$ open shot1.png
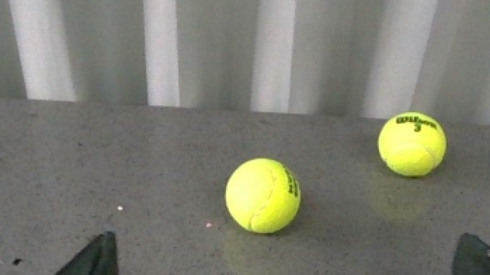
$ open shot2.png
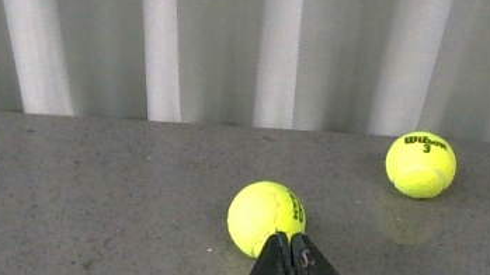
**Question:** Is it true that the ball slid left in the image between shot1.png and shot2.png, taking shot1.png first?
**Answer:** no

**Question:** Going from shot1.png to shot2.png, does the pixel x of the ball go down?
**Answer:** no

